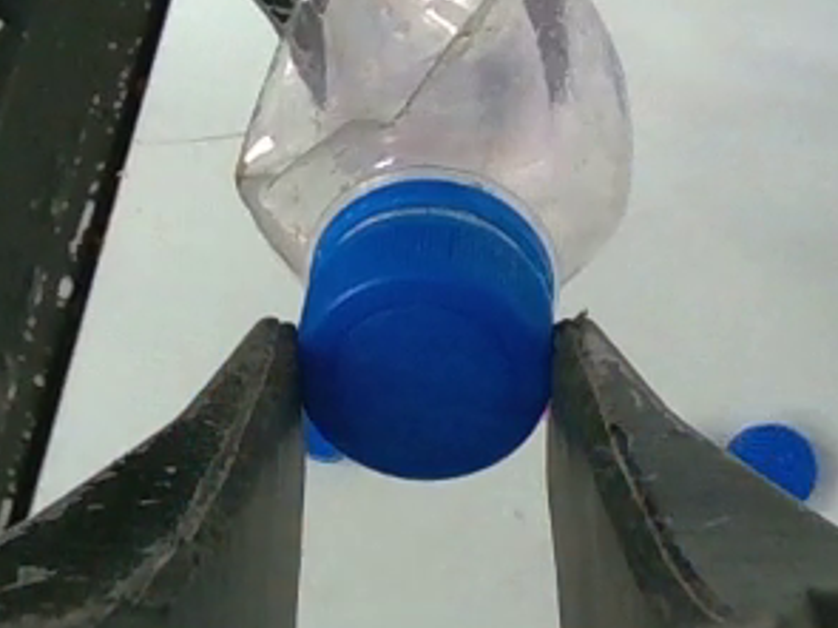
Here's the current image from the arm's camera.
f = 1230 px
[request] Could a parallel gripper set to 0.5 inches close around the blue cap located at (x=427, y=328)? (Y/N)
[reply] N
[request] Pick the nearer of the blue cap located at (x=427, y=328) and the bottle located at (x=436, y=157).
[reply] The blue cap
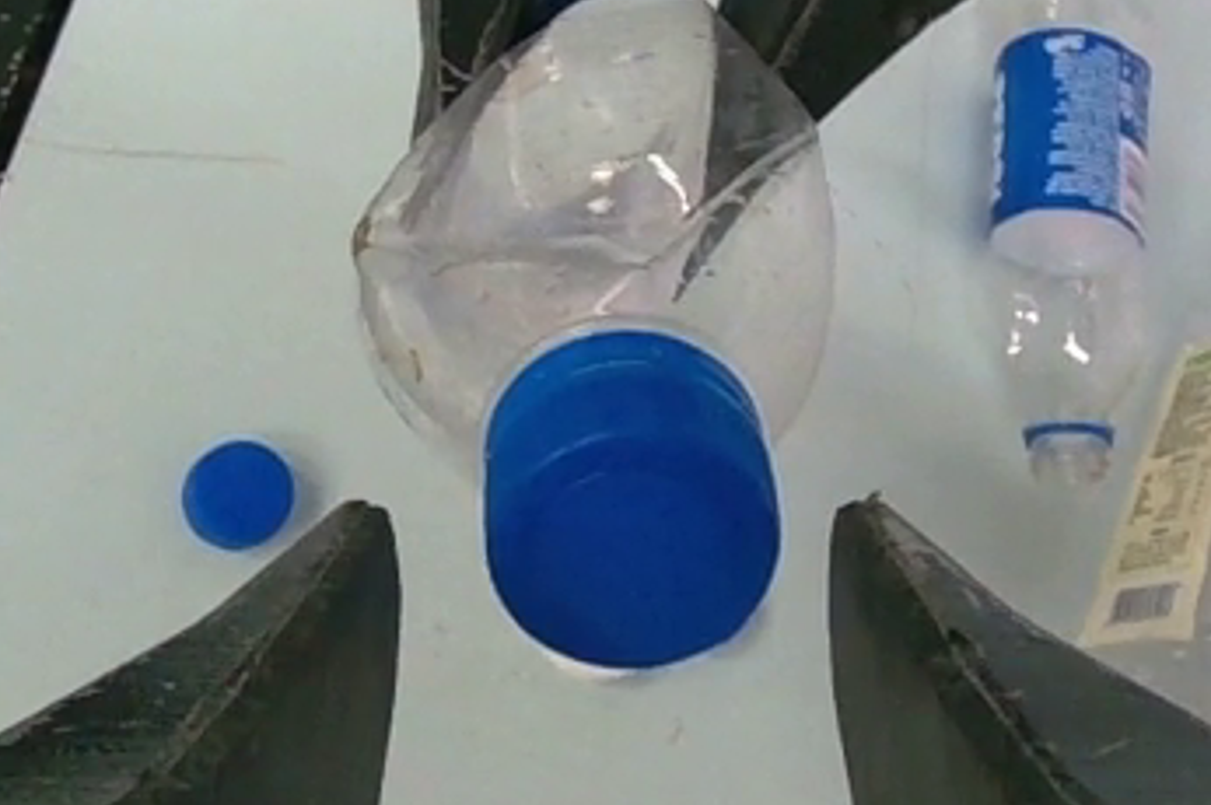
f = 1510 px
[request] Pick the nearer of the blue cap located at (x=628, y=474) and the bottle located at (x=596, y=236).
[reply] The blue cap
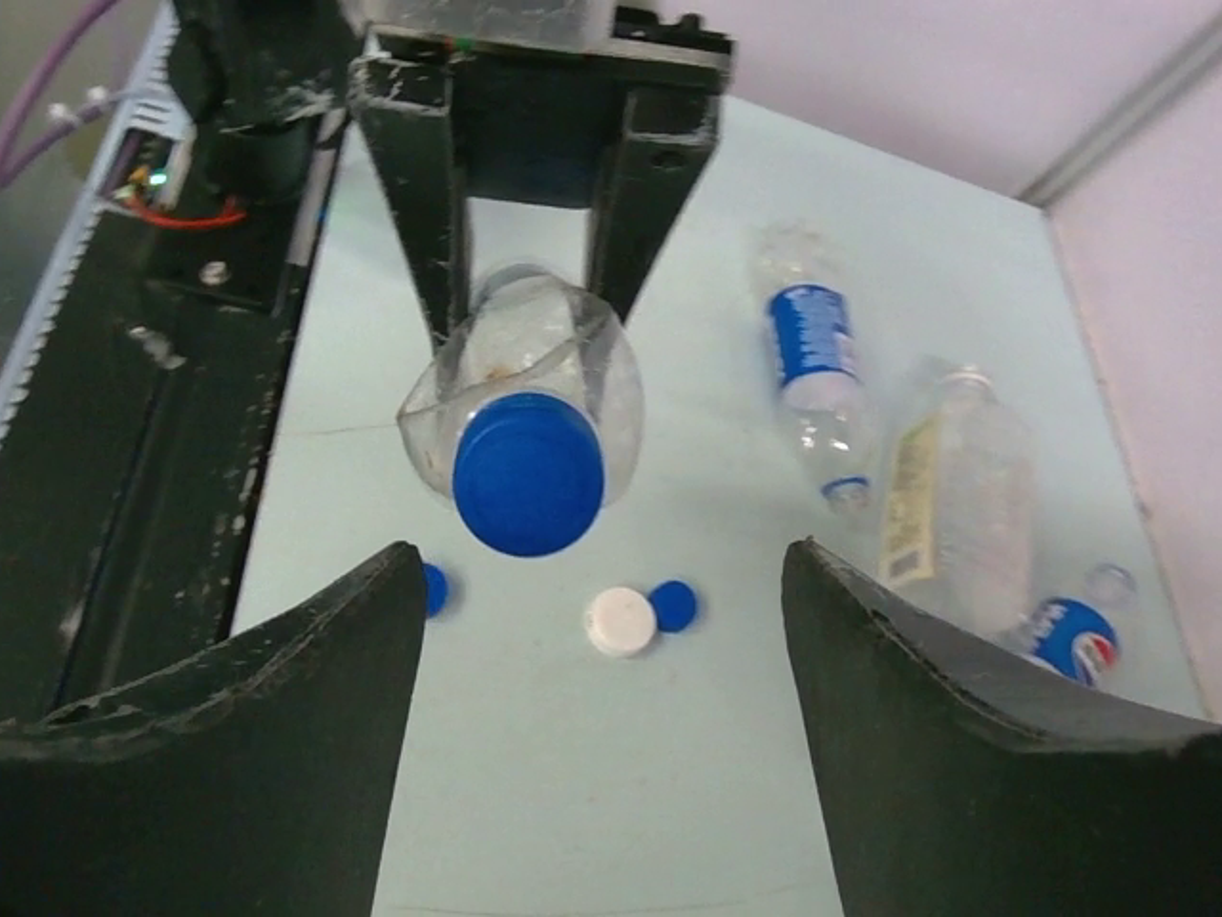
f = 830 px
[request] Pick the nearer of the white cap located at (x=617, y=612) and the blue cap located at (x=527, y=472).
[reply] The blue cap
